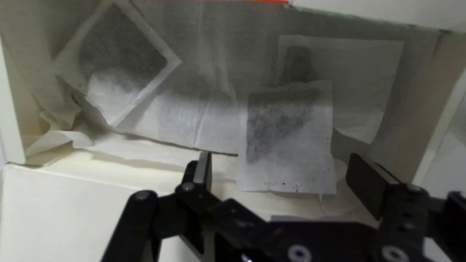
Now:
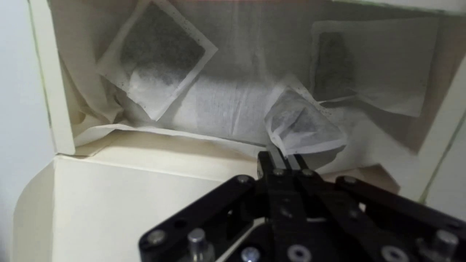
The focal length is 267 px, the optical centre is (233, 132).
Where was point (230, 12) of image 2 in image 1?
[194, 22]
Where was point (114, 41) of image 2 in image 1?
[73, 43]
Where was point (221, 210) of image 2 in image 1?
on the gripper
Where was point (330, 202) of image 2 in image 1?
on the gripper
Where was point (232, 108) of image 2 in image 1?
[193, 119]
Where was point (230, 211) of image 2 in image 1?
on the gripper
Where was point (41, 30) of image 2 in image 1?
out of view
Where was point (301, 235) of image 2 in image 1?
on the gripper
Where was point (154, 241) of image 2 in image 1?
on the gripper
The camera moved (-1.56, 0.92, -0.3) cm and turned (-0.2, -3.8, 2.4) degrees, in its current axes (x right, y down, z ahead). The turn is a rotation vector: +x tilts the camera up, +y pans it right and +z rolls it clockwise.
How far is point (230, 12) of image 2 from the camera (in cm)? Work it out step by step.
Match in image 1: (194, 22)
Lens distortion: small
Corrected for the turn = (194, 22) rotated by (0.2, 3.8, -2.4) degrees = (207, 23)
Shift in x = 207 - 230 = -23 px
Pixels from centre = 207 - 233 = -26 px
Depth = (focal length * move right - pixels from centre * move ahead) / shift = (267 * (-1.56) - (-26) * (-0.3)) / (-23) = (-416.52 - 7.8) / (-23) = -424.32 / (-23) = 18.4 cm
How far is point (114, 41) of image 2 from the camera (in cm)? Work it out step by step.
Match in image 1: (73, 43)
Lens distortion: small
Corrected for the turn = (73, 43) rotated by (0.2, 3.8, -2.4) degrees = (93, 51)
Shift in x = 93 - 114 = -21 px
Pixels from centre = 93 - 233 = -140 px
Depth = (focal length * move right - pixels from centre * move ahead) / shift = (267 * (-1.56) - (-140) * (-0.3)) / (-21) = (-416.52 - 42) / (-21) = -458.52 / (-21) = 21.8 cm
